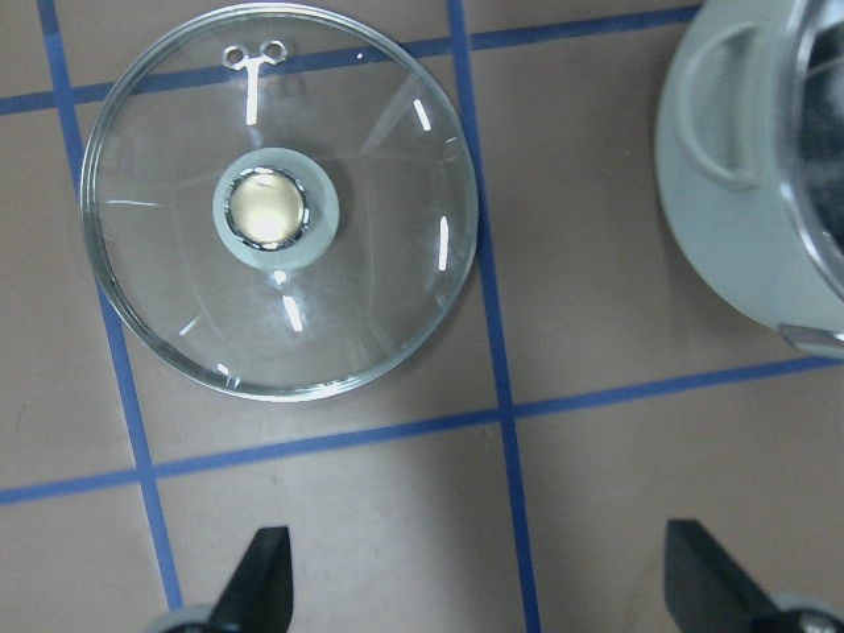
how far to strafe and how far to raise or lower to aim at the lid at 280,194
(in centimetres) Return JSON. Positive means right and down. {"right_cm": -8.9, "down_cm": -10.5}
What is the remaining forward travel for the fingers to reach the lid at 280,194 (centimetres)? Return JSON. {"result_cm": 17.1}
